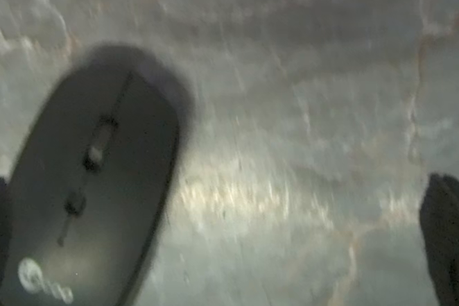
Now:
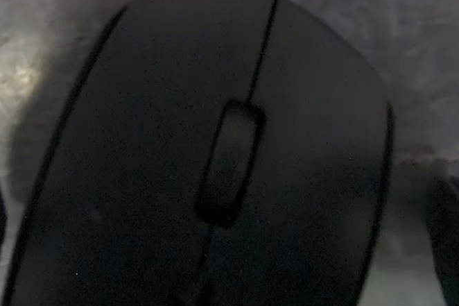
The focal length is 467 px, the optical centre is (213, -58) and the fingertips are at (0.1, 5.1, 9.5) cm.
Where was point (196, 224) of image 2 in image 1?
[82, 170]
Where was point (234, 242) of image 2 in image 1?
[97, 180]
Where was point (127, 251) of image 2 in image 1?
[52, 186]
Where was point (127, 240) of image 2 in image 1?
[52, 175]
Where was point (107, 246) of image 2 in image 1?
[44, 183]
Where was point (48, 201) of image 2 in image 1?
[22, 159]
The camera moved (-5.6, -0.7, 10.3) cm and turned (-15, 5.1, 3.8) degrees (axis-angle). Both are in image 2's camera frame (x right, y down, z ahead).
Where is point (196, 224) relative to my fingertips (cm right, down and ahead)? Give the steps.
In image 1: (82, 170)
Lens distortion: small
With the camera's turn undone = (82, 170) rotated by (15, -5.1, -3.8) degrees = (60, 46)
Disparity in y = 46 − 224 = -178 px
Pixels from centre = 46 − (-58) = 104 px
Depth = (focal length × move down − pixels from centre × move ahead) ÷ disparity = (467 × (-0.7) − 104 × 10.3) ÷ (-178) = (-326.9 − 1071.2) ÷ (-178) = -1398.1 ÷ (-178) = 7.9 cm
Right of the camera ≈ -0.3 cm
Down from the camera ≈ 4.4 cm
Offset = (right, down, depth) − fingertips = (-0.3, 4.4, 7.9) − (0.1, 5.1, 9.5) = (-0.4, -0.7, -1.6) cm
Would closing now pinch that exact spot? maybe
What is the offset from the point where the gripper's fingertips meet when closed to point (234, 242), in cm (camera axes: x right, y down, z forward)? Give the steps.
In image 1: (97, 180)
Lens distortion: small
With the camera's turn undone = (97, 180) rotated by (15, -5.1, -3.8) degrees = (76, 53)
Disparity in y = 53 − 242 = -189 px
Pixels from centre = 53 − (-58) = 111 px
Depth = (focal length × move down − pixels from centre × move ahead) ÷ disparity = (467 × (-0.7) − 111 × 10.3) ÷ (-189) = (-326.9 − 1143.3) ÷ (-189) = -1470.2 ÷ (-189) = 7.8 cm
Right of the camera ≈ 0.3 cm
Down from the camera ≈ 4.7 cm
Offset = (right, down, depth) − fingertips = (0.3, 4.7, 7.8) − (0.1, 5.1, 9.5) = (0.2, -0.4, -1.7) cm
Would closing now pinch that exact spot? maybe
